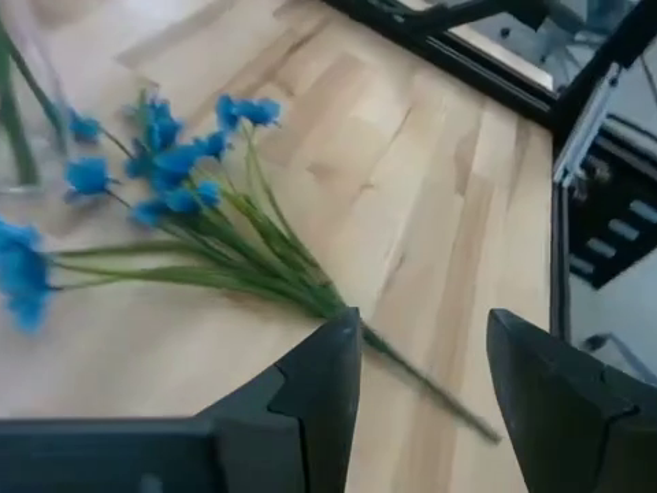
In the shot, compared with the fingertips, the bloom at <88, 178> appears higher.
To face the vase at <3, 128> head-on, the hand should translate 20.9 cm left and 3.8 cm up.
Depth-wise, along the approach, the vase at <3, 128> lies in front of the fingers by 13.8 cm.
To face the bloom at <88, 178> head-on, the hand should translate 17.7 cm left and 0.9 cm up.
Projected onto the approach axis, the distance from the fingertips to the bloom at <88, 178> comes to 14.8 cm.
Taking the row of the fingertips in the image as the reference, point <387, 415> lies below it.
